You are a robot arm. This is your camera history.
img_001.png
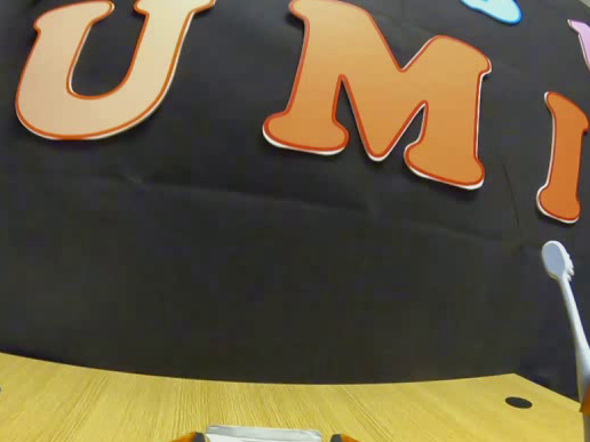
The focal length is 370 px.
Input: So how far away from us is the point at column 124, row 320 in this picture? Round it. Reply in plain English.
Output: The depth is 50 centimeters.
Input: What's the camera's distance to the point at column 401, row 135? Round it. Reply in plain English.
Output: About 57 centimeters from the camera.
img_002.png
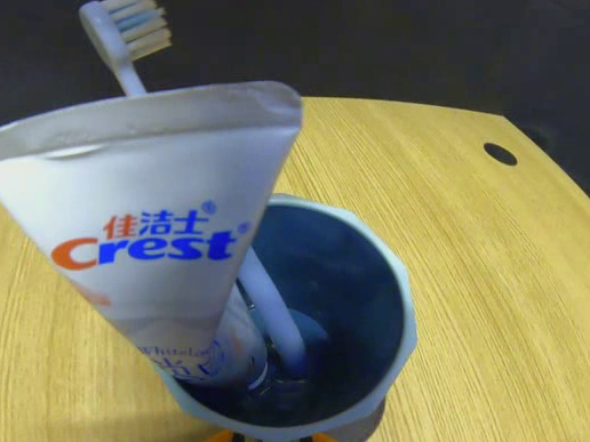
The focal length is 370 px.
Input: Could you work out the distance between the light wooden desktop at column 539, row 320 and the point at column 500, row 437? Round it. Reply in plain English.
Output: My estimate is 15 centimeters.
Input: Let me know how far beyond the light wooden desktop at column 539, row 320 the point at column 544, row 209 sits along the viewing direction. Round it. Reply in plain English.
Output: Close to 15 centimeters.
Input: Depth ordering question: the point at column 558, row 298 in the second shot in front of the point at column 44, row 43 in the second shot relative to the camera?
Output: No
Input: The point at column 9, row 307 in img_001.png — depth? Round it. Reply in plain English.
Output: The camera is 46 centimeters from the point at column 9, row 307 in img_001.png.
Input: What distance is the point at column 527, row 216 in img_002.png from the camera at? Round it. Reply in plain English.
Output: I'd say 42 centimeters.
